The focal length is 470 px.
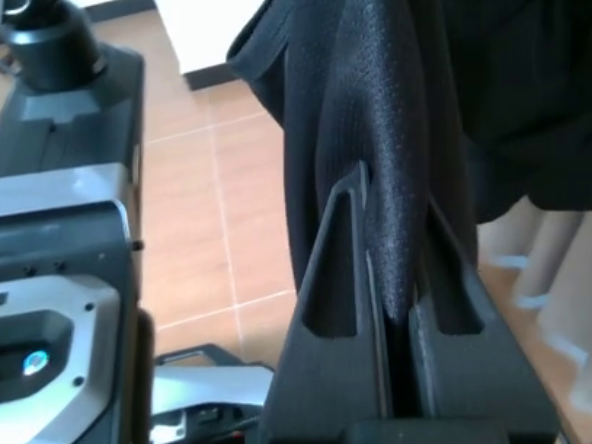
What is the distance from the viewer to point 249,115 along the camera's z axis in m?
1.840

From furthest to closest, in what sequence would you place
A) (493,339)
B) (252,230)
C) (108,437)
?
(252,230)
(108,437)
(493,339)

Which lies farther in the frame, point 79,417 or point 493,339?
point 79,417

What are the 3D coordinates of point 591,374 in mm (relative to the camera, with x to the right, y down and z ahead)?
(651, 338, 973)

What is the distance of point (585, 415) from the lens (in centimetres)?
100.9

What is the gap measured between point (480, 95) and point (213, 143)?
1372 millimetres

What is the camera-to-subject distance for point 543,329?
1138 mm

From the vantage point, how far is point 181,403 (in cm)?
94.9

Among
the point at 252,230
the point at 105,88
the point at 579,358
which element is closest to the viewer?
the point at 105,88

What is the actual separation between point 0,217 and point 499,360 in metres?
0.470

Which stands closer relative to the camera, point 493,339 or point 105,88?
point 493,339

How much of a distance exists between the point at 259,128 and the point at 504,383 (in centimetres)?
175.6

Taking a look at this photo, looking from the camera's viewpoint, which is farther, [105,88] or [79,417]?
[105,88]

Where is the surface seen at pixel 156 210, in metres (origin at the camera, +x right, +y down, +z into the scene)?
(-0.457, -0.039, 1.597)

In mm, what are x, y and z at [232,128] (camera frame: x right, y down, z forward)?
(-239, -355, 1802)

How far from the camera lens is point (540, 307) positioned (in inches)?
45.56

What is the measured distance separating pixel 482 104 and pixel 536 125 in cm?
7.5

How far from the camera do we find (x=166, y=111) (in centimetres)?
192.4

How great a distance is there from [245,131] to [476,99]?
1.353m

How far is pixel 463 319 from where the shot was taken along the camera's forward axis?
3.48 inches

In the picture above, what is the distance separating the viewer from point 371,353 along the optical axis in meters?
0.082

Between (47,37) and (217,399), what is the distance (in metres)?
0.711

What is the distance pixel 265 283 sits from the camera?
1356 millimetres
